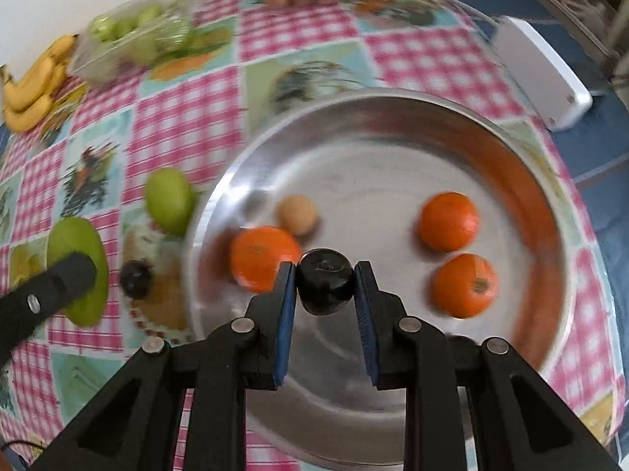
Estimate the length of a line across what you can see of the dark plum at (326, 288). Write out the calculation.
Actual size: about 2.8 cm
Edges: (323, 248), (328, 314)
Apparent size = sqrt((328 - 323)^2 + (314 - 248)^2) = 66 px
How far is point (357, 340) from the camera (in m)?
0.158
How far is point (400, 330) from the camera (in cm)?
7.5
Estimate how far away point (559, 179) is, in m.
0.180
